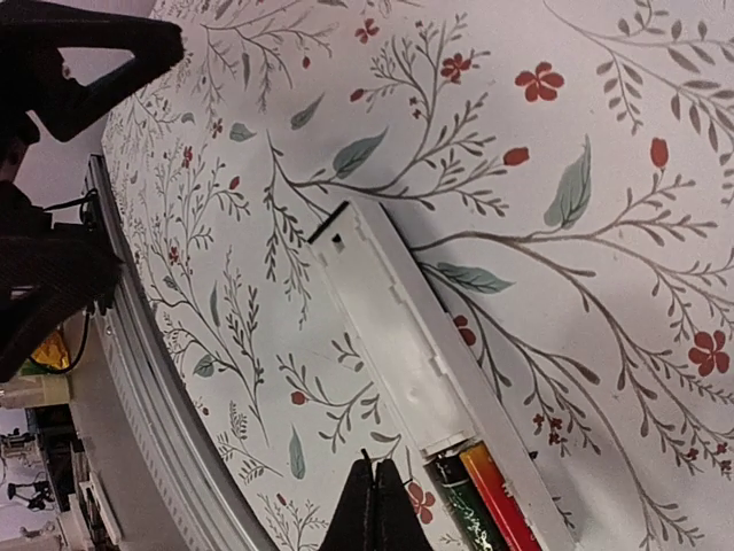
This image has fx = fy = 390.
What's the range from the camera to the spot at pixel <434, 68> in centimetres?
Roughly 14.3 cm.
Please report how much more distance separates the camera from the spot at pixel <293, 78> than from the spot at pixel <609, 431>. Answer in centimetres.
Approximately 9.7 cm.
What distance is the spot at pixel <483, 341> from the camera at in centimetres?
Its depth is about 13.0 cm.
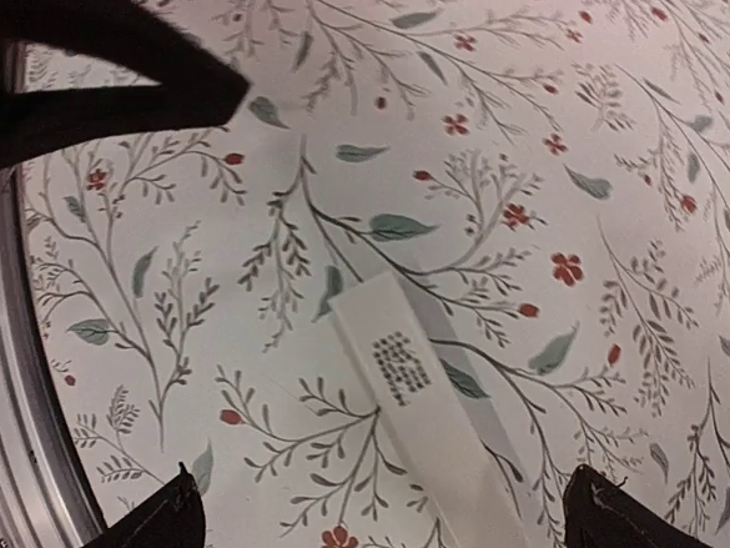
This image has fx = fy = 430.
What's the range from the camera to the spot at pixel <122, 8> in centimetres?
Roughly 5.7 cm.
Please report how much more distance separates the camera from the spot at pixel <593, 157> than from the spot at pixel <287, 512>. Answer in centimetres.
Approximately 2.8 cm.
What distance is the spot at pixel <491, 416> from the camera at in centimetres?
Its depth is about 17.6 cm.
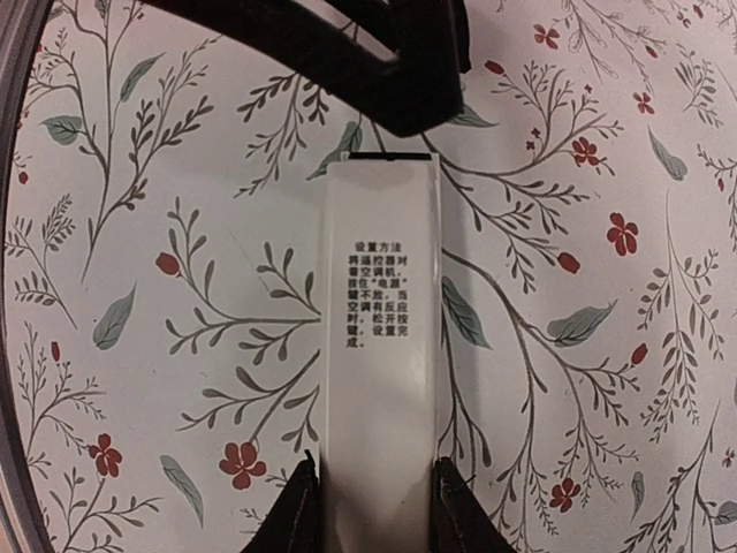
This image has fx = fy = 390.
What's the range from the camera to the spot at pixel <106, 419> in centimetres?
Roughly 12.6 cm.
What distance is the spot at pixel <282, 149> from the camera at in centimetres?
Its depth is about 13.5 cm.
